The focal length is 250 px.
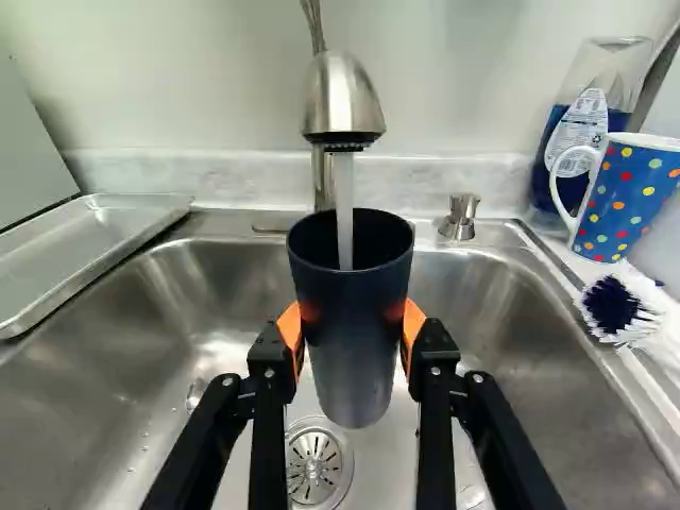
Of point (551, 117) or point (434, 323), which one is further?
point (551, 117)

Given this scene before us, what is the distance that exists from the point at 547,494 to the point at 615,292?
222 mm

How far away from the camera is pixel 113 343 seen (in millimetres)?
309

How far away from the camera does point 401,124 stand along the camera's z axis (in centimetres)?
40.5

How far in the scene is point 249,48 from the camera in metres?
0.36

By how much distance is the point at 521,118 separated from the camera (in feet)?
1.25

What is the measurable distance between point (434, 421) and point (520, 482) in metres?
0.03

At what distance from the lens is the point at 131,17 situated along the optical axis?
0.35 meters

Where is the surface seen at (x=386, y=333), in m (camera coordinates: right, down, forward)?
(0.020, 0.037, 0.144)

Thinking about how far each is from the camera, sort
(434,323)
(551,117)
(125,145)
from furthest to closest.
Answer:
1. (125,145)
2. (551,117)
3. (434,323)

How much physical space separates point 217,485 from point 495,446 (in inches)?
4.36

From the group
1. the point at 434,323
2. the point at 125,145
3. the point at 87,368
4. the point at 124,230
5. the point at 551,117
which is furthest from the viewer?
the point at 125,145

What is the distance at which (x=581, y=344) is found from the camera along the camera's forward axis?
0.760ft

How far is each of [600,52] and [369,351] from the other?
47.7cm

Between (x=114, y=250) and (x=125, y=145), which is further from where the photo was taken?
(x=125, y=145)

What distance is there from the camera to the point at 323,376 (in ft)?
0.56

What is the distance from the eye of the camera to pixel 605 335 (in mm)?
216

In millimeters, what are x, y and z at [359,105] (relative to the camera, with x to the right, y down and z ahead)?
(5, -88, 136)

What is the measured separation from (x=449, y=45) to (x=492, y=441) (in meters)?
0.46

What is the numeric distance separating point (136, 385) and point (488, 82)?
0.65 m

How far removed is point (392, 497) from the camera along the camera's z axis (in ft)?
1.01

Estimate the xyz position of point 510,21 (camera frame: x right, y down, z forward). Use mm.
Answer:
(209, -324, 319)
